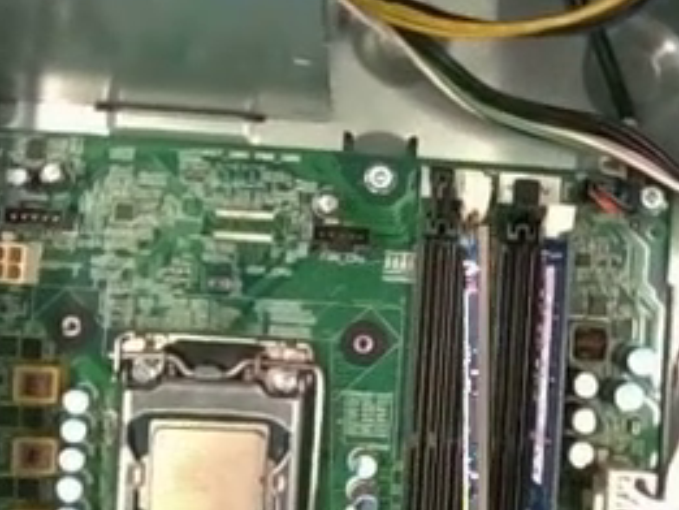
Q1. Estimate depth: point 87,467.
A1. 267 mm

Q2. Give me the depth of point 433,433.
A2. 263 mm

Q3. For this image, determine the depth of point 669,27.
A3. 283 mm

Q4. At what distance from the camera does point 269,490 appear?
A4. 263 mm

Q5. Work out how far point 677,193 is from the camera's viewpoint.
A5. 278 mm

